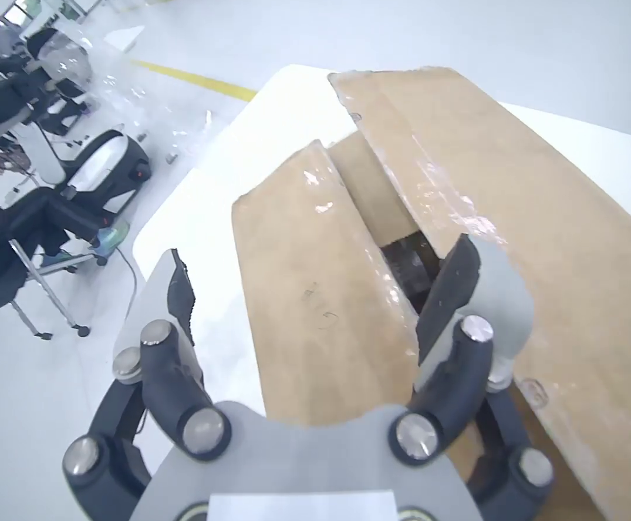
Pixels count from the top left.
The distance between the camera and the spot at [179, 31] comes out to 118.8 inches.
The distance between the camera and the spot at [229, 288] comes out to 18.5 inches.
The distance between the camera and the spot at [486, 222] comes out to 5.8 inches.
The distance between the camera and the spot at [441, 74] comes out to 8.5 inches.
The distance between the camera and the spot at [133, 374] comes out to 3.2 inches.
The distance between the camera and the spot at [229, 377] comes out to 16.2 inches.
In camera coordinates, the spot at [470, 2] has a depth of 49.7 inches.
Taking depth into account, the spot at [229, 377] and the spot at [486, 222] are 15.3 inches apart.
